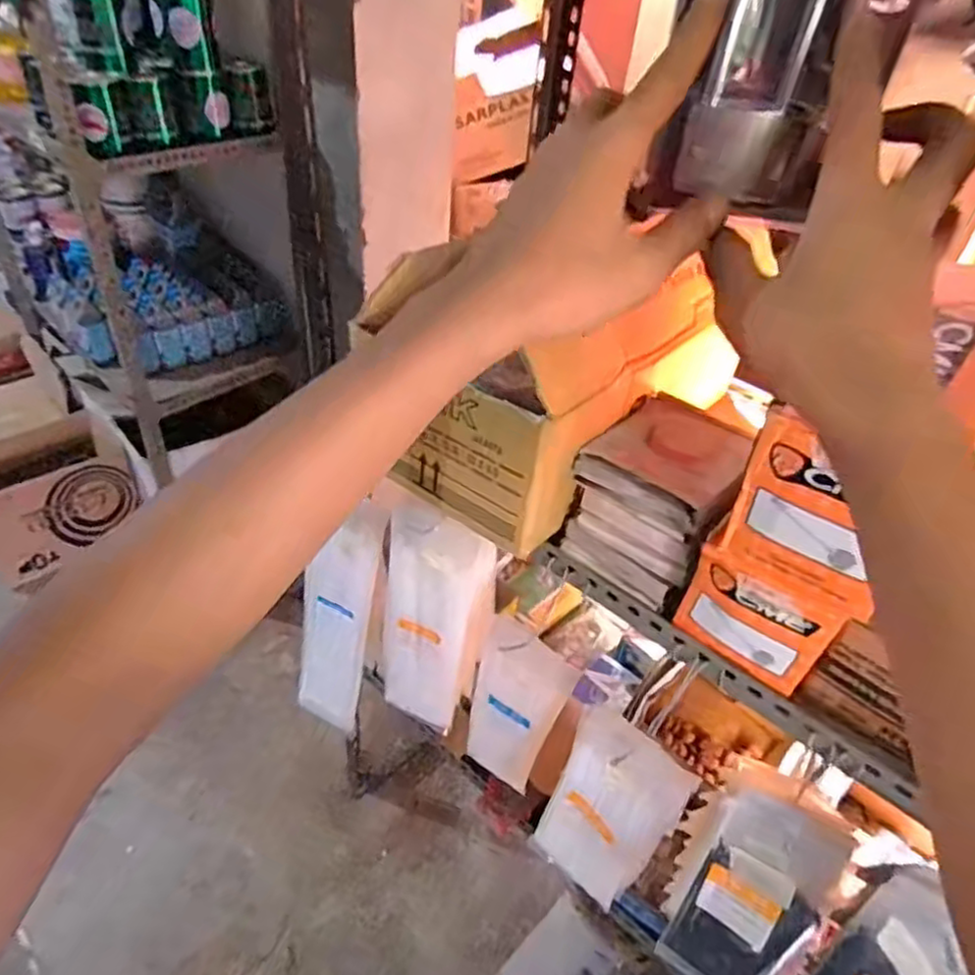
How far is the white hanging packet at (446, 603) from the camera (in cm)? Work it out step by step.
Edge pixels: (447, 516), (431, 728)
Actual size ≈ 25.7 cm
Apparent size = √((447 - 431)² + (728 - 516)²) = 213 px
Focal length ≈ 690 px
Distance = focal length · actual size / apparent size = 690 · 25.7 / 213 = 83.3 cm
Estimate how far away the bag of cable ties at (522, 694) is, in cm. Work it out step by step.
Edge pixels: (541, 640), (480, 767)
Actual size ≈ 16.1 cm
Apparent size = √((541 - 480)² + (767 - 640)²) = 141 px
Distance = focal length · actual size / apparent size = 690 · 16.1 / 141 = 78.8 cm
